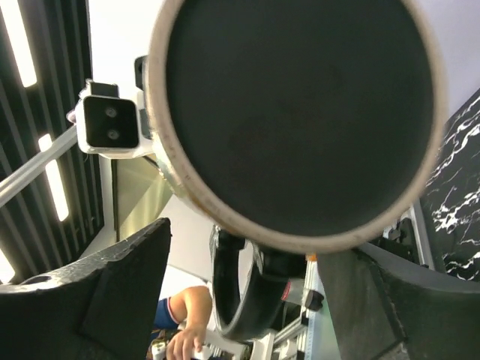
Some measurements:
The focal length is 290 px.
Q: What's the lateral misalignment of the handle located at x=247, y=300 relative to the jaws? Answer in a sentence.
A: The lateral move that lines the hand up with the handle located at x=247, y=300 is 0.004 m right.
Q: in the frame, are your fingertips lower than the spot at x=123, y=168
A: Yes.
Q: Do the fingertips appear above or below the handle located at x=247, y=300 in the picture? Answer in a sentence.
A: The fingertips appear above the handle located at x=247, y=300 in the picture.
